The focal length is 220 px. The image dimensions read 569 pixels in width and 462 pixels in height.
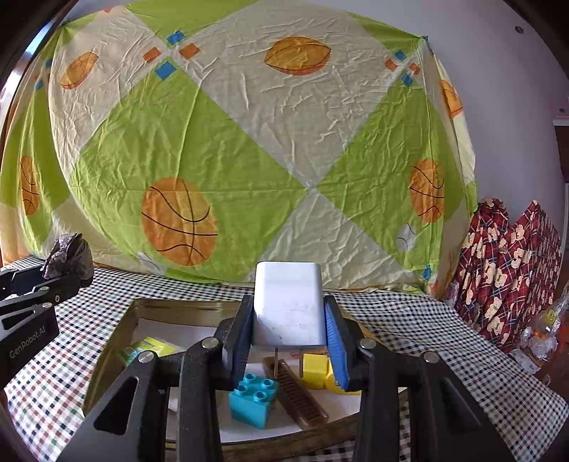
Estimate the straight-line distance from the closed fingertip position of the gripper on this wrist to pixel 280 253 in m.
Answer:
0.286

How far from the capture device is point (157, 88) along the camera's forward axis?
291 millimetres

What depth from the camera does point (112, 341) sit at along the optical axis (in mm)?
151

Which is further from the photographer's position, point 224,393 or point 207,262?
point 207,262

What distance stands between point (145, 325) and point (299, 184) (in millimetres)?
345

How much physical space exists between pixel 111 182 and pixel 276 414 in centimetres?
46.2

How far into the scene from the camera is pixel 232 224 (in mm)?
384

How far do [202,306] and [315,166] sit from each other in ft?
1.009

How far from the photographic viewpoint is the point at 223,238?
1.266 feet

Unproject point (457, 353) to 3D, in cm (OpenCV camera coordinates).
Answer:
(27.7, 17.7, 24.1)

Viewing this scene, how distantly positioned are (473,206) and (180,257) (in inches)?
32.93

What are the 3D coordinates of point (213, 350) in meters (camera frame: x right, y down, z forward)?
(-0.028, 0.040, 0.073)

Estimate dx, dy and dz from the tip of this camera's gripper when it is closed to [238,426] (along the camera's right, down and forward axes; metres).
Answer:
(-0.043, 0.120, 0.008)

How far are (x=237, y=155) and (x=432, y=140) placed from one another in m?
0.485

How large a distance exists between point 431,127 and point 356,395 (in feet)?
1.991

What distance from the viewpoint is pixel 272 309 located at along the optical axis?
107 mm

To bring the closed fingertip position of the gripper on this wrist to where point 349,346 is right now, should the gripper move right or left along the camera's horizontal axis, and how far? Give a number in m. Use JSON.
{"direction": "right", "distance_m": 0.023}

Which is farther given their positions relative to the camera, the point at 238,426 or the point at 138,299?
the point at 138,299

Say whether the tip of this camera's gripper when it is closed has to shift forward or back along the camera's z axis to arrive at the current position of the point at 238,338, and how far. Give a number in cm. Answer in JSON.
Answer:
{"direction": "back", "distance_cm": 4.7}

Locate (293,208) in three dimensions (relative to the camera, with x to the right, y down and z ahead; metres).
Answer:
(0.012, -0.067, 0.400)

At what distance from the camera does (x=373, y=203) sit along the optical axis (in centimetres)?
43.0

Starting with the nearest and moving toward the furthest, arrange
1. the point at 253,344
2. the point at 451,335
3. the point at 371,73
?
the point at 253,344 → the point at 451,335 → the point at 371,73

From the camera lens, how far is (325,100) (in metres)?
0.366

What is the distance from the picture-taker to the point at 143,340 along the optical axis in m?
0.178

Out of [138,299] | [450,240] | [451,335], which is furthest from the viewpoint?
[450,240]

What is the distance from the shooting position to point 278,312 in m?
0.106

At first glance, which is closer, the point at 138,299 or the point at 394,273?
the point at 138,299
